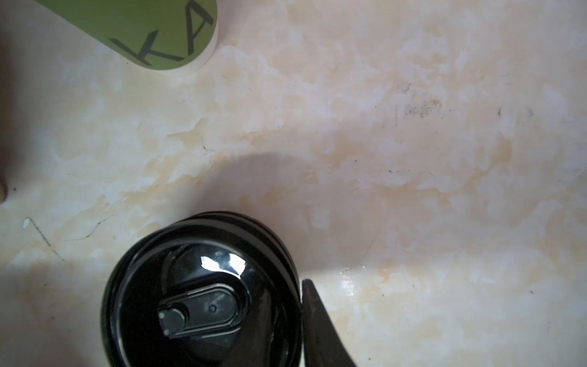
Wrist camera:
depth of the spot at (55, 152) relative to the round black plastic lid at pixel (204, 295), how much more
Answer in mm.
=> 32 millimeters
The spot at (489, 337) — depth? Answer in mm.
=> 142 millimeters
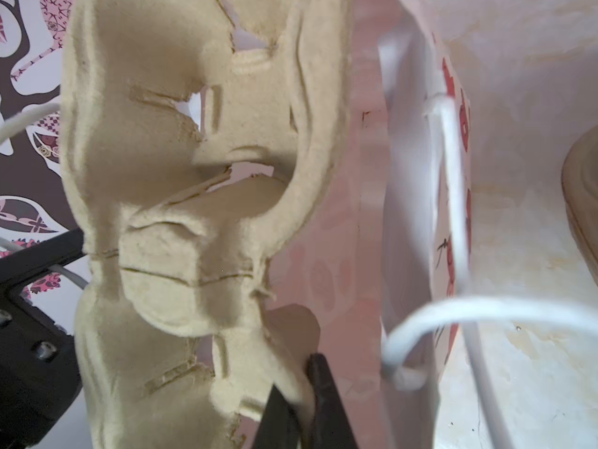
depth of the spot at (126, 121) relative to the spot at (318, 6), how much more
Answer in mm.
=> 45 millimeters
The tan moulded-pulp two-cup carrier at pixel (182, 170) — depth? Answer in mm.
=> 130 millimeters
